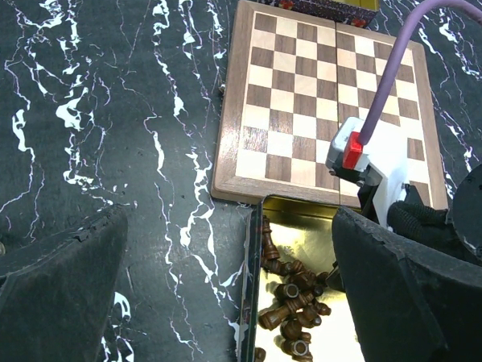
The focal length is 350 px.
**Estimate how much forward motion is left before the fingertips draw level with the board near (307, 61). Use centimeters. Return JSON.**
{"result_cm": 32.6}

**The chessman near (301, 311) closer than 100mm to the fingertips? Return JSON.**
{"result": false}

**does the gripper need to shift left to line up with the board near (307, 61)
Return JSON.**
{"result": false}

